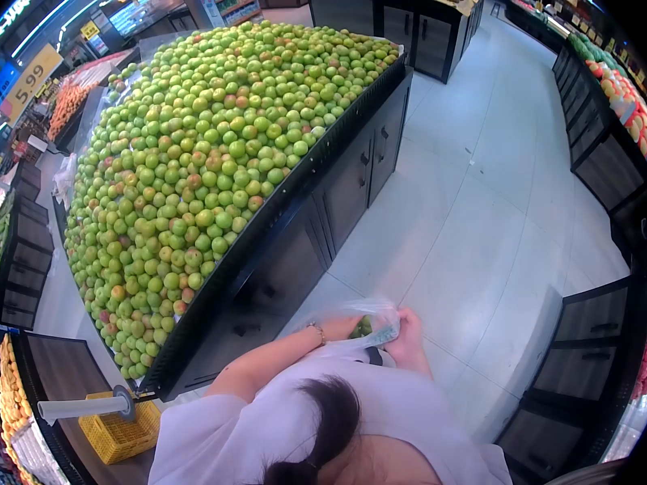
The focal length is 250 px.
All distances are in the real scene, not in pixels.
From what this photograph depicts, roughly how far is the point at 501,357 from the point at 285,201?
150.0 cm

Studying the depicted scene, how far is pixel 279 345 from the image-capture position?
1.463ft

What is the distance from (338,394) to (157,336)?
0.52 m

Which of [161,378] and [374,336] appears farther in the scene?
[161,378]

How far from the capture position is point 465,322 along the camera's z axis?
1.22 meters

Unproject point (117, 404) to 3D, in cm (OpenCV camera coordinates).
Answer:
(-59.5, 47.8, 41.5)

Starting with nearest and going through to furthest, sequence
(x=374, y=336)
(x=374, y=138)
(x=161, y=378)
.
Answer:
(x=374, y=336)
(x=161, y=378)
(x=374, y=138)

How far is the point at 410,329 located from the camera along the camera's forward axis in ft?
1.25

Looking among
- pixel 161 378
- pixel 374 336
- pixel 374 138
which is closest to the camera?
pixel 374 336

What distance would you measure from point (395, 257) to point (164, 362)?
1243 mm

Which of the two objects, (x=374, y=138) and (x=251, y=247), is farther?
(x=374, y=138)

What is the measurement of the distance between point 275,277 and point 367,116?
63.2cm

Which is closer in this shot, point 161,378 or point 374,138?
point 161,378

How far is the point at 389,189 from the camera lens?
4.942 feet

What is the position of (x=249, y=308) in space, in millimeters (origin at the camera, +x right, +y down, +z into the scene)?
(-250, 225, 795)

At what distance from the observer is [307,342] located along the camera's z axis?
0.47 metres

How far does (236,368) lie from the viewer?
347 millimetres

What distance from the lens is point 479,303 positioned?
1.23m

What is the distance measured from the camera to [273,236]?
2.283ft

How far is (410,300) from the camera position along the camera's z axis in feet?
4.23

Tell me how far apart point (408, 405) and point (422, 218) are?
1.38 metres

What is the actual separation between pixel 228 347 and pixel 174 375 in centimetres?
23.7

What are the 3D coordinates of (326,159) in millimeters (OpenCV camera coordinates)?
(10, -247, 715)
